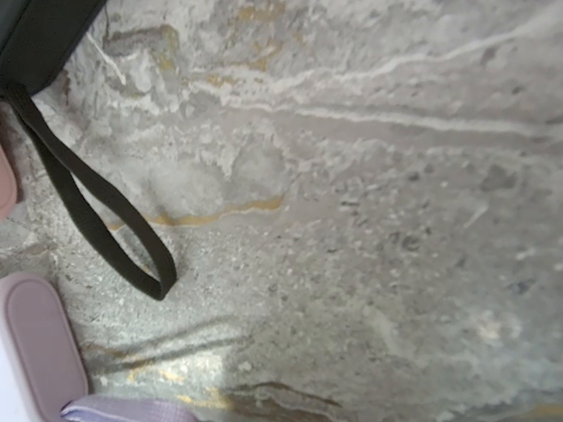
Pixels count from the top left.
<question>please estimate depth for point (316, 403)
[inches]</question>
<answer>roughly 3.9 in</answer>
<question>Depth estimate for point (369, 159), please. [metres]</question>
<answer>roughly 0.092 m</answer>
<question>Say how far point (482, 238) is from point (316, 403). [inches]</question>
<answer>roughly 2.2 in</answer>
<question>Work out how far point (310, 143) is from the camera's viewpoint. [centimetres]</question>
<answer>roughly 9.4 cm</answer>
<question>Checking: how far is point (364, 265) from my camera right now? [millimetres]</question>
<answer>roughly 94 mm</answer>
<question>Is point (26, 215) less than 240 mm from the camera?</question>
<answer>yep</answer>
